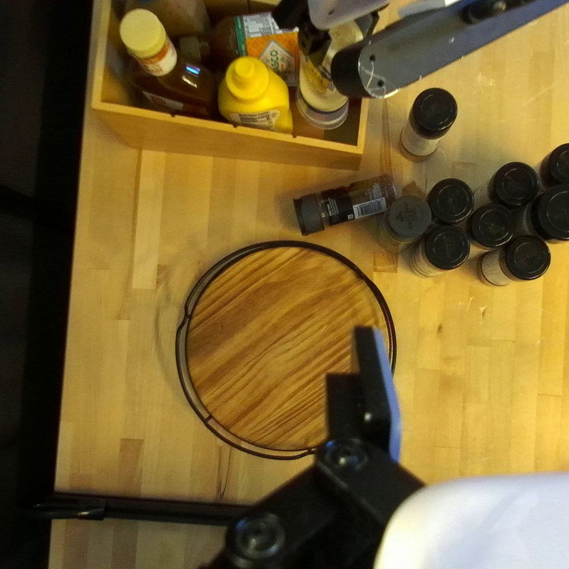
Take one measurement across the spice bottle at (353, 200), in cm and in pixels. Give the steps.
Physical size ≈ 11.5 cm
Endpoints: (297, 218), (395, 188)
Size in the image = √((395 − 297)² + (218 − 188)²) = 102 px
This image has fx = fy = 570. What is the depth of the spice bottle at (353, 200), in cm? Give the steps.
Depth = focal length × physical size ÷ size in the image = 570 × 11.5 ÷ 102 = 64.3 cm
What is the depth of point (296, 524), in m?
0.098
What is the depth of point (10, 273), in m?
0.817
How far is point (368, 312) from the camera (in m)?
0.645
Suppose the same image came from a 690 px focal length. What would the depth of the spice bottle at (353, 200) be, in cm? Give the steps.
Depth = focal length × physical size ÷ size in the image = 690 × 11.5 ÷ 102 = 77.8 cm
